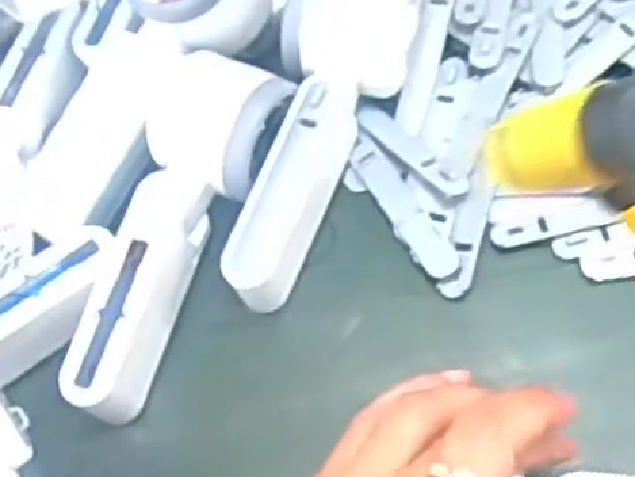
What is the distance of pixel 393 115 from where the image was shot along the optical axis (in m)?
0.47

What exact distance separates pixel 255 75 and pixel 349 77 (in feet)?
0.15

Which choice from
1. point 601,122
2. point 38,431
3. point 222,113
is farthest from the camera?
point 222,113

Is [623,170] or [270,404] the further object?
[270,404]

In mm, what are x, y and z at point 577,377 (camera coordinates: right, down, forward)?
(111, 59, 413)

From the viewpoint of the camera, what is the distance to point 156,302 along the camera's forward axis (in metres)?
0.42

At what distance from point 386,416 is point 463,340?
105 mm

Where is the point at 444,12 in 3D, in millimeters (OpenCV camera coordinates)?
(62, -110, 472)

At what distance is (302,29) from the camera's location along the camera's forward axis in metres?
0.45

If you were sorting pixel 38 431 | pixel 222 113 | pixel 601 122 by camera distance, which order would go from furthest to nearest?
pixel 222 113, pixel 38 431, pixel 601 122

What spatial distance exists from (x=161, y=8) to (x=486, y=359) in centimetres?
21.4

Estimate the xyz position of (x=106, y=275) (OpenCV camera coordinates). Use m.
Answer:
(-0.089, 0.016, 0.416)

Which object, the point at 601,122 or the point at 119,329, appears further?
the point at 119,329

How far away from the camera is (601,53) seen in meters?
0.45

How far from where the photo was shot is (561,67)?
1.480 feet

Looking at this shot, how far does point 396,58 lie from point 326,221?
0.09 metres

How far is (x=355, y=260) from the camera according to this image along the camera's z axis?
44.2 centimetres

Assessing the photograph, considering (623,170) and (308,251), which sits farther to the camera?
(308,251)

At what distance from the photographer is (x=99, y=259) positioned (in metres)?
0.42

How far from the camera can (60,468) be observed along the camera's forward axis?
15.89 inches

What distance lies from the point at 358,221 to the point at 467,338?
7.4cm

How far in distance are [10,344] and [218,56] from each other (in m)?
0.16

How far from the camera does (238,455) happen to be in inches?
16.97
